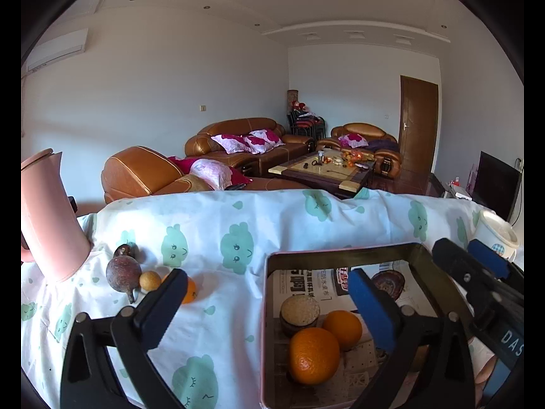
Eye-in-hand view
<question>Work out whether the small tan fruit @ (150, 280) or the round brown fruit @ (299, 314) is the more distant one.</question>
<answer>the small tan fruit</answer>
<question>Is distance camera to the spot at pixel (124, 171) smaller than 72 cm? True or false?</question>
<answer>false</answer>
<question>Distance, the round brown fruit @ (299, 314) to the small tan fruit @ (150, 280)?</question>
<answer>17.1 cm</answer>
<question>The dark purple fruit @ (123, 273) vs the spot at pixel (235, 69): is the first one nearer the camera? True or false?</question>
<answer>true</answer>
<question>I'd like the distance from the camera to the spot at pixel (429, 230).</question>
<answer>22.9 cm</answer>
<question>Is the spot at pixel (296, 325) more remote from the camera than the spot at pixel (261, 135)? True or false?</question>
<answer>false</answer>
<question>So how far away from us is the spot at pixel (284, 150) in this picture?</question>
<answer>269.6 cm</answer>
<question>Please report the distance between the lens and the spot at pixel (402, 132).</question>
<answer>306.0 cm</answer>
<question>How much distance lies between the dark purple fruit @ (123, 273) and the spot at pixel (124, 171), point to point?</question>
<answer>111.9 cm</answer>
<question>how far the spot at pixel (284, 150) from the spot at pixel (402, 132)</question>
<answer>276.7 cm</answer>
